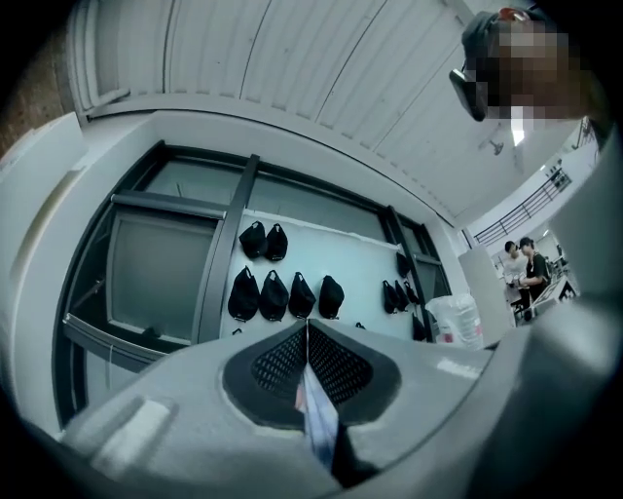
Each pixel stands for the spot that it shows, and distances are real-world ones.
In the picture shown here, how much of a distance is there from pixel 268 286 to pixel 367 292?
2.500 ft

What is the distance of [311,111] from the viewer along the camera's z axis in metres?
1.105

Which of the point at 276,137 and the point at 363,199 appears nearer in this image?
the point at 276,137

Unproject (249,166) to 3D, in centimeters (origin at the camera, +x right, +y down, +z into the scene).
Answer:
(-47.1, -64.2, 106.1)

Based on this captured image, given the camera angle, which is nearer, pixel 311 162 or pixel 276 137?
pixel 276 137

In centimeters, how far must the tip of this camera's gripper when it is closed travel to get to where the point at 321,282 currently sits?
87.1

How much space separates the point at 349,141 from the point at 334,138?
212 mm

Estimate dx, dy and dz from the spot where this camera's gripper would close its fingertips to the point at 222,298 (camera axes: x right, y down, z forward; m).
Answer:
(-0.389, 0.181, 0.474)

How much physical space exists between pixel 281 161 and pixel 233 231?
0.888 metres

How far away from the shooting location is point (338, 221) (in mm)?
1482

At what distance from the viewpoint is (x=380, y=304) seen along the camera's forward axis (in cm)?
106.6

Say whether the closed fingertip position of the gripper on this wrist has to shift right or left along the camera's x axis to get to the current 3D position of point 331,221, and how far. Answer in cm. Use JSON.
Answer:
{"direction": "right", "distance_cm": 22.1}

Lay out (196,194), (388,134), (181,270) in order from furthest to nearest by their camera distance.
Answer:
1. (388,134)
2. (196,194)
3. (181,270)

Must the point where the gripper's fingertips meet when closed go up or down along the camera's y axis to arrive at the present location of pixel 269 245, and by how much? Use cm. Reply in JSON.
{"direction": "up", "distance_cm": 5.9}

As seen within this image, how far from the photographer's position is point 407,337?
3.342ft

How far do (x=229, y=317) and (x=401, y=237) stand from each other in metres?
1.803

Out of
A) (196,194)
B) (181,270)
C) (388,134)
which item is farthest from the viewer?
(388,134)

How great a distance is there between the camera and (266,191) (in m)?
1.292

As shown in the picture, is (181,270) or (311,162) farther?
(311,162)

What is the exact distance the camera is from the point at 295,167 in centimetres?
132.4

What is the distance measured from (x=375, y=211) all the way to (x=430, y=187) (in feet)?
3.860

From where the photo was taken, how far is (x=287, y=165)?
51.05 inches

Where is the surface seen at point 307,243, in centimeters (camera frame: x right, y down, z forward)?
(-0.9, -2.1, 106.4)

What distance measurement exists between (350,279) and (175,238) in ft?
4.039

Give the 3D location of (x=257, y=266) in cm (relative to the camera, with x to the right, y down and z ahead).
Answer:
(-29.7, 12.0, 83.4)

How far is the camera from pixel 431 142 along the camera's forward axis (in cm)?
127.1

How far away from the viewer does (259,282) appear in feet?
2.591
